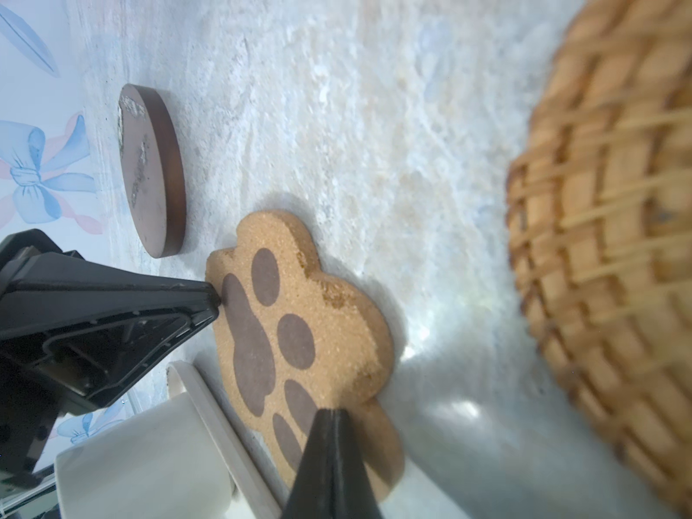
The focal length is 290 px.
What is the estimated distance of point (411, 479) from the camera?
89 mm

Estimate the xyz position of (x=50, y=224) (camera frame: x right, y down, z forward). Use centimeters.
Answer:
(-49.0, -5.5, 45.5)

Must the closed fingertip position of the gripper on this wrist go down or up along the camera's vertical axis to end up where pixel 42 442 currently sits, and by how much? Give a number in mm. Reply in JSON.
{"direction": "down", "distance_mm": 28}

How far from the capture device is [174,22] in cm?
14.3

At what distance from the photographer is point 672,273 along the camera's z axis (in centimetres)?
4.3

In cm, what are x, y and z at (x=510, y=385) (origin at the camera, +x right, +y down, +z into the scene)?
(3.5, 2.5, 6.5)

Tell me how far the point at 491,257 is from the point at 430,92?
36mm

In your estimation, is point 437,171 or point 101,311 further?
point 101,311

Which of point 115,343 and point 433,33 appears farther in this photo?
point 115,343

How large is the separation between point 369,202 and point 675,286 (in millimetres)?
58

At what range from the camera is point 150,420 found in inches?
7.14

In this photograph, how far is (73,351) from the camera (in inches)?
4.98

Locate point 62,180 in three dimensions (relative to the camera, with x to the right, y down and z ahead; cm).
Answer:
(-45.8, -12.1, 44.5)

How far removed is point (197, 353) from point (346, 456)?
183mm

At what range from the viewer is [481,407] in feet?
0.229

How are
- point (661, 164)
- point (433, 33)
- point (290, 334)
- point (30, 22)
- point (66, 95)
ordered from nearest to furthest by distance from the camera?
1. point (661, 164)
2. point (433, 33)
3. point (290, 334)
4. point (30, 22)
5. point (66, 95)

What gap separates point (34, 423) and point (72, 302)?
0.187 ft

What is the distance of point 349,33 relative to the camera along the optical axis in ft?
0.250

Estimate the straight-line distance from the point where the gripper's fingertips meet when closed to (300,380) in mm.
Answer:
20

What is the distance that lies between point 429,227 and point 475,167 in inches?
0.62

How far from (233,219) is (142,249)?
0.668 feet

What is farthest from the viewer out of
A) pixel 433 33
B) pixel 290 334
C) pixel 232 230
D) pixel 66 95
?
pixel 66 95

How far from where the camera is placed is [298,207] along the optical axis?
10.3cm

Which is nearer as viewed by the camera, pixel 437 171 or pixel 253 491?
pixel 437 171

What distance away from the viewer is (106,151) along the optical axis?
314 millimetres

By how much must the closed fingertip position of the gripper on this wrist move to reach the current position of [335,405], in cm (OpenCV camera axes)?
(0.3, -0.5, 0.2)

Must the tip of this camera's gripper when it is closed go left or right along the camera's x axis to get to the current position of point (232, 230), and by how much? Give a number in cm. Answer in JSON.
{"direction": "left", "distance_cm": 5.0}
